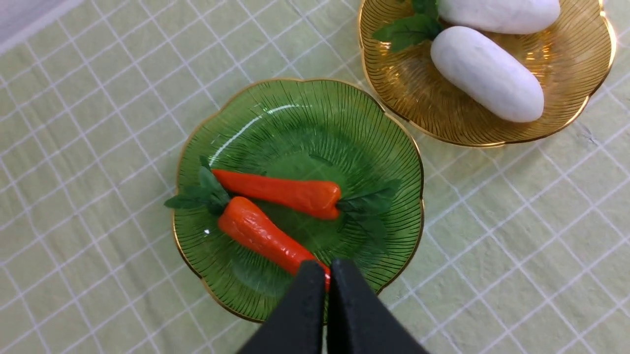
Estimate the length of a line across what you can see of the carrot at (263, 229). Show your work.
Real span ≈ 14.5 cm
Endpoints: (185, 186), (316, 258)
Apparent span = sqrt((316 - 185)^2 + (258 - 186)^2) = 149 px
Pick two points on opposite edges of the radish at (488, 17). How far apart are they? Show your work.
Real span ≈ 11.8 cm
Endpoints: (440, 17), (558, 17)
Apparent span = 558 - 440 = 118 px
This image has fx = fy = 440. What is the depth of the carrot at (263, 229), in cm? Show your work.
Depth = focal length * real span / apparent span = 440 * 14.5 / 149 = 42.8 cm
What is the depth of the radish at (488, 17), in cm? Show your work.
Depth = focal length * real span / apparent span = 440 * 11.8 / 118 = 44.0 cm
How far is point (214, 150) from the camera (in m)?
0.459
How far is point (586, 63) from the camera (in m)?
0.451
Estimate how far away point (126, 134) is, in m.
0.511
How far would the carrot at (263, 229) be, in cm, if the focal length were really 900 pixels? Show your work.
Depth = focal length * real span / apparent span = 900 * 14.5 / 149 = 87.6 cm
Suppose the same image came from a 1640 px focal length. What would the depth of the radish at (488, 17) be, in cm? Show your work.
Depth = focal length * real span / apparent span = 1640 * 11.8 / 118 = 164.0 cm
